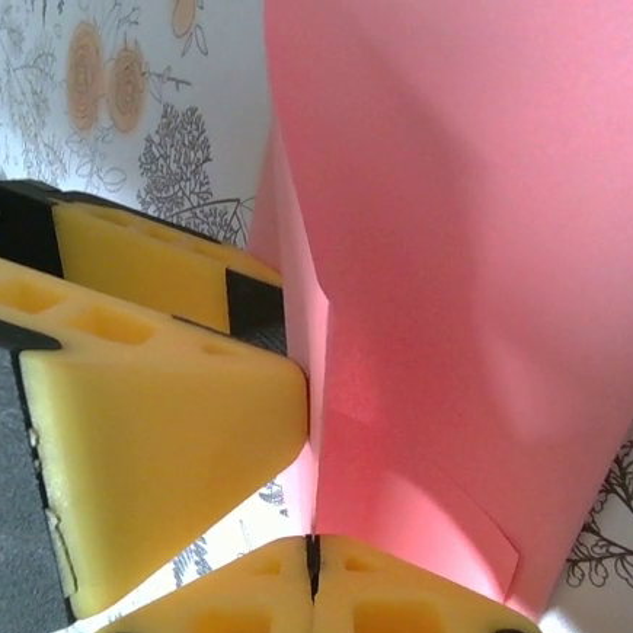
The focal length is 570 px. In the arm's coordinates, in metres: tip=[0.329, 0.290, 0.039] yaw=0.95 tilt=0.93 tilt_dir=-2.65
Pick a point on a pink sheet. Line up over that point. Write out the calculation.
Pink sheet: pixel (512, 175)
Where the gripper would land: (401, 530)
Gap right in the image ≈ 0.022 m
Gap up in the image ≈ 0.062 m
Image right, in the arm's axes = (cos(yaw), sin(yaw)) = (cos(0.95), sin(0.95)) = (0.582, 0.813)
Image up, in the arm's axes = (-sin(yaw), cos(yaw)) = (-0.813, 0.582)
Move = gap right * image right + gap up * image up = 0.022 * (0.582, 0.813) + 0.062 * (-0.813, 0.582) = (-0.038, 0.054) m
Goal = tip + move = (0.329, 0.290) + (-0.038, 0.054) = (0.291, 0.344) m
Distance to move = sqrt((-0.038)^2 + 0.054^2) = 0.066 m
Lined up already (within 0.02 m)? 0.066 >= 0.02, so no
